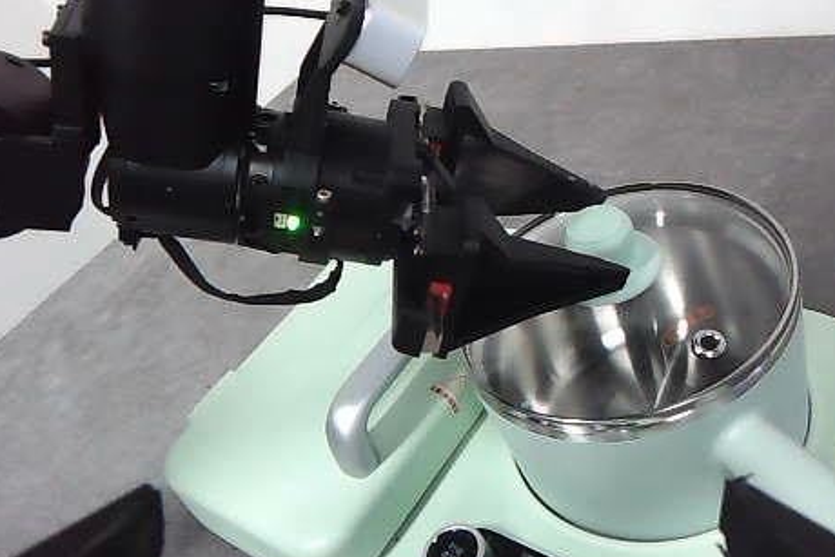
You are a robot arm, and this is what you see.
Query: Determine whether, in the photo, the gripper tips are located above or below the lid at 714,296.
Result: The gripper tips appear below the lid at 714,296 in the photo.
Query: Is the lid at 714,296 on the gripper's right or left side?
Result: In the photo, the lid at 714,296 is found to the right of the gripper.
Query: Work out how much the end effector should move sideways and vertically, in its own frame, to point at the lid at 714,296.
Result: To line the gripper up with the lid at 714,296 in its own frame, it should move 12.4 cm to the right and 5.6 cm down.
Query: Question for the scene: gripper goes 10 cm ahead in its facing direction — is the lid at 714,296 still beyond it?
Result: Yep.
